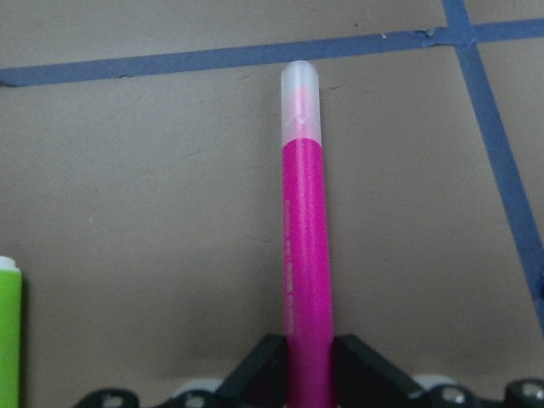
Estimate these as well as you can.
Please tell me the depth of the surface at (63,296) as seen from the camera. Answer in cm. 16.8
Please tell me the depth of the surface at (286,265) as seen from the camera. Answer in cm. 15.9
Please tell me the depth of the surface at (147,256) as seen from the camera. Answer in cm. 17.2
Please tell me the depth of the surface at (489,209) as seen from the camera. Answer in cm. 17.5
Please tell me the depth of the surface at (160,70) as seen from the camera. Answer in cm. 19.9
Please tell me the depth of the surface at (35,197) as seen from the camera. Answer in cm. 18.1
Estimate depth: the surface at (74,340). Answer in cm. 16.3
